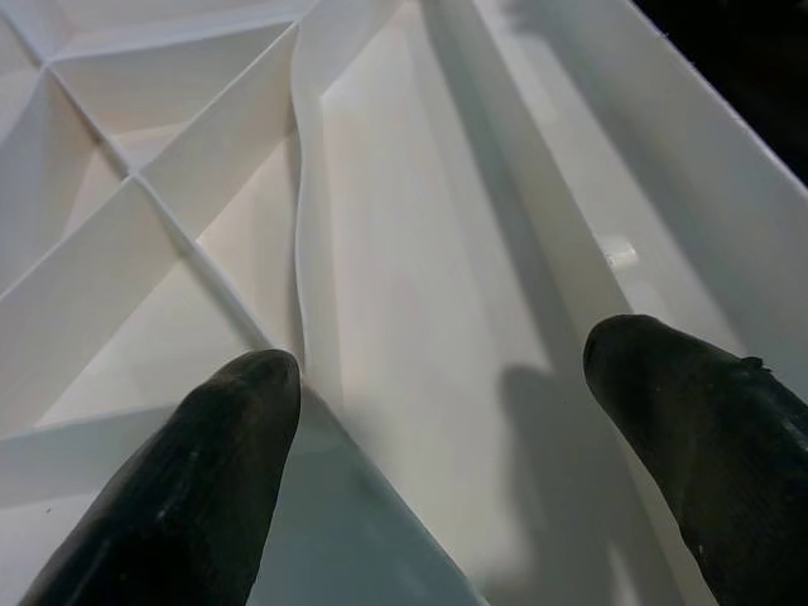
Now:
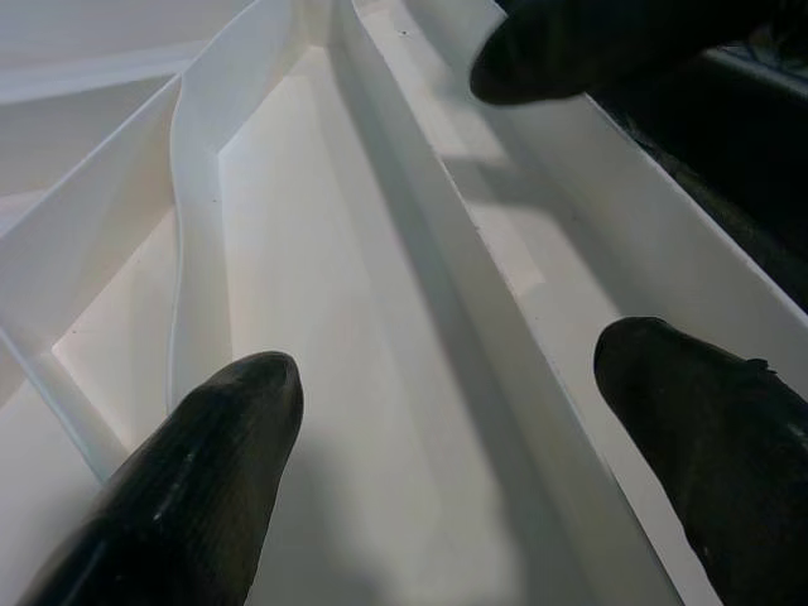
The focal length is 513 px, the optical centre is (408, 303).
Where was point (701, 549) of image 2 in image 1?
on the gripper
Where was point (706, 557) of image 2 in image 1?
on the gripper
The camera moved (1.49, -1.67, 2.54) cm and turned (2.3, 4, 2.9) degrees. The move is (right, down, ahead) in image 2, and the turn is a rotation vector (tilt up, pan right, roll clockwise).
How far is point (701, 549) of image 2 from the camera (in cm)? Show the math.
Same point in image 1: it moves with the camera, so can't triangulate
Depth ≈ 7.1 cm
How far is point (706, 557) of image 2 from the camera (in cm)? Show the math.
Same point in image 1: it moves with the camera, so can't triangulate
Depth ≈ 7.0 cm
